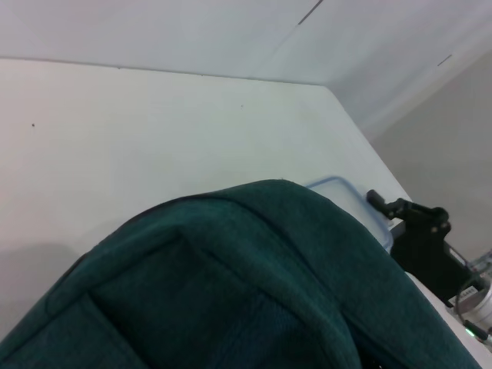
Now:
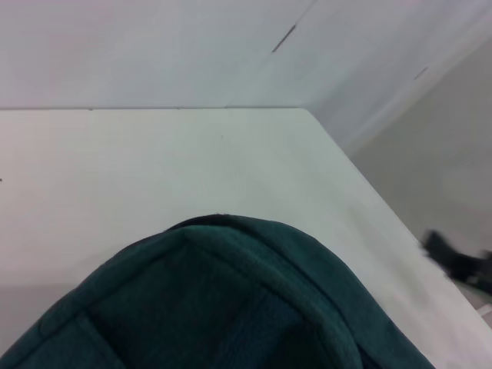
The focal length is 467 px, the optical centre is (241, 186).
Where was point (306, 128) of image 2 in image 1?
[325, 105]
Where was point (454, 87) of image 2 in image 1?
[478, 75]
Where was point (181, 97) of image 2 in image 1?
[204, 63]
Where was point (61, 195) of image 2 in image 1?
[87, 146]
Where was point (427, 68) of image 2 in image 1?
[452, 53]
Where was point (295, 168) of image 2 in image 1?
[312, 143]
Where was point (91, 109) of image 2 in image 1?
[117, 69]
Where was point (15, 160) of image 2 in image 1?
[46, 110]
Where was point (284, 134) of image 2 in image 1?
[302, 109]
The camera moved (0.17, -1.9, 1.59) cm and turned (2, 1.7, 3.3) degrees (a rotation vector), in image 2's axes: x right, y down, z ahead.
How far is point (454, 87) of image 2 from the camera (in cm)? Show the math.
In image 1: (478, 75)
Lens distortion: small
With the camera's turn undone = (478, 75) rotated by (-2, -1.7, -3.3) degrees = (453, 81)
Disparity in y = 81 - 87 = -6 px, too small to triangulate
Depth by eye ≈ 150.4 cm
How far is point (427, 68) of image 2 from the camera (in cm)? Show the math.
In image 1: (452, 53)
Lens distortion: small
With the camera's turn undone = (452, 53) rotated by (-2, -1.7, -3.3) degrees = (426, 61)
Disparity in y = 61 - 68 = -7 px, too small to triangulate
Depth by eye ≈ 122.0 cm
